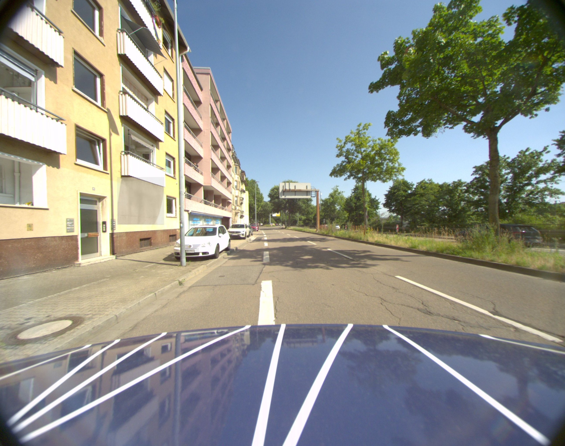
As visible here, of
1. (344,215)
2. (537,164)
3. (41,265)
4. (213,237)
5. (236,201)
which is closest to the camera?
(41,265)

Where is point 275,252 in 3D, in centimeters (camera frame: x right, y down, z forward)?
(-49, 162, 1169)

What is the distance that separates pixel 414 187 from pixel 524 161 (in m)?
12.2

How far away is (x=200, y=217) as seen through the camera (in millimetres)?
20155

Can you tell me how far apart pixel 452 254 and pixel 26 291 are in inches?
520

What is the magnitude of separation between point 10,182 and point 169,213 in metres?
8.82

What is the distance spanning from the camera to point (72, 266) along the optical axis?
6917 mm

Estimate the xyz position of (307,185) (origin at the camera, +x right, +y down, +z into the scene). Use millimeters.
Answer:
(3462, -5702, 28670)

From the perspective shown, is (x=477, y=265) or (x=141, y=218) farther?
(x=141, y=218)

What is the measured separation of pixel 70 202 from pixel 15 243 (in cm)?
193

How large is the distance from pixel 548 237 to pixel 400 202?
2069cm

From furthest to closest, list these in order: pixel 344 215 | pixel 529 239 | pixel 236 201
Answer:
pixel 344 215
pixel 236 201
pixel 529 239

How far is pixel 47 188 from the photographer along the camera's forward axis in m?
6.20

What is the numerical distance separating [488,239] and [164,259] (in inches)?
512

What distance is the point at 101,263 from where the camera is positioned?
25.6ft

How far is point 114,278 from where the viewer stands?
6.08m

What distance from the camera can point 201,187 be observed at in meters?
20.1

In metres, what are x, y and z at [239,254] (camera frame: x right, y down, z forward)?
(-2.52, 1.67, 11.26)

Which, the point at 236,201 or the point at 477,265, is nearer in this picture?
the point at 477,265

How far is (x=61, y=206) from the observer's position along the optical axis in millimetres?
6577

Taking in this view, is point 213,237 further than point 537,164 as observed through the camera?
No

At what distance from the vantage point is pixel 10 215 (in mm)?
5340

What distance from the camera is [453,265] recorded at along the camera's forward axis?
7.06 meters
